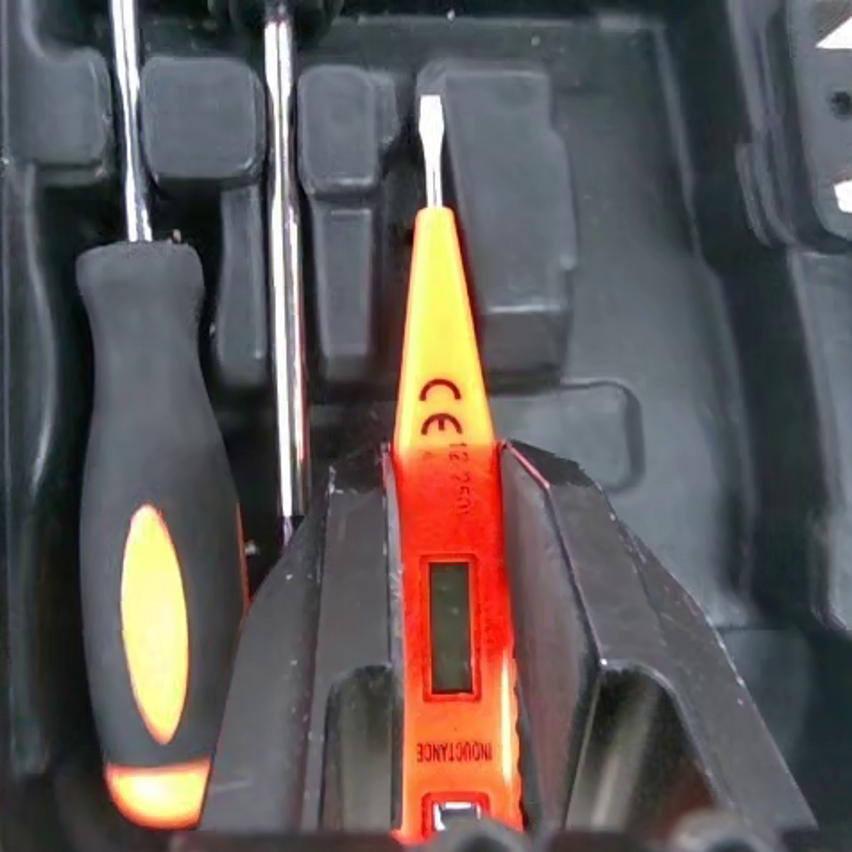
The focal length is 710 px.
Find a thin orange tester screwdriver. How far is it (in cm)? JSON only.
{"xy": [439, 466], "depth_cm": 9.8}
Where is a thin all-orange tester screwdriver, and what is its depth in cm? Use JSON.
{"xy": [446, 537], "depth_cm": 9.6}
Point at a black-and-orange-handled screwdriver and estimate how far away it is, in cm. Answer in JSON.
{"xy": [156, 607], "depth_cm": 9.5}
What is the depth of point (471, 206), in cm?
10.8
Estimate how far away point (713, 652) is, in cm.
6.3
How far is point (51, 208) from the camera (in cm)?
10.3
